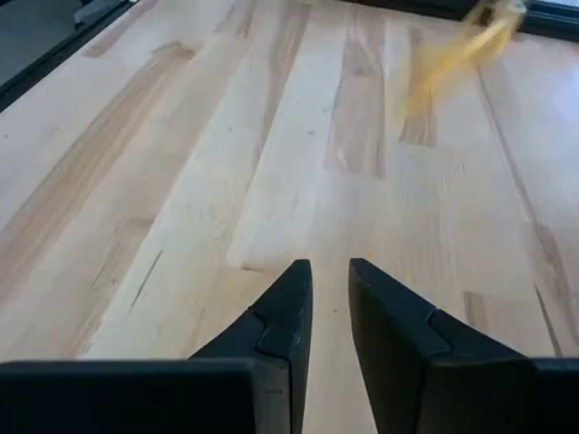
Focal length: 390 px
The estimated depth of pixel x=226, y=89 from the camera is 13 in.
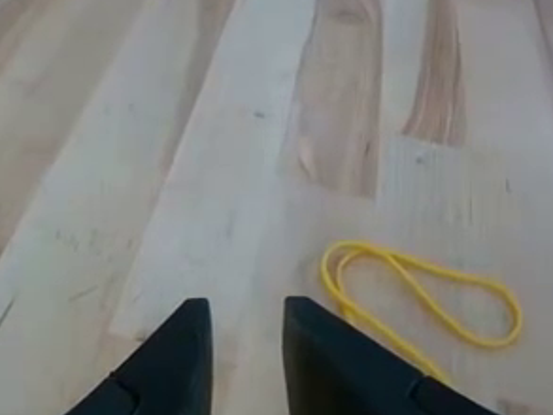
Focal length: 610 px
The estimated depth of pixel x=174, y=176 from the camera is 10 in.
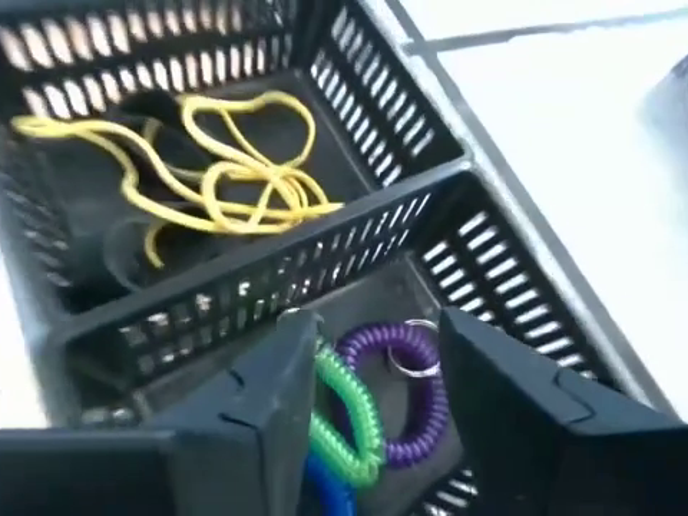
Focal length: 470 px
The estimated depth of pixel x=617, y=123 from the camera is 66 in.
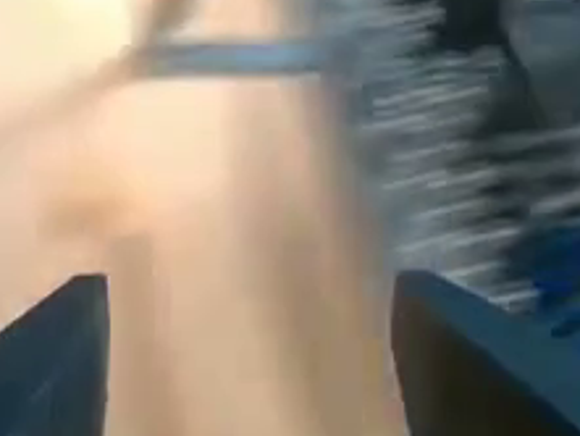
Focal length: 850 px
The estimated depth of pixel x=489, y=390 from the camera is 3 in.
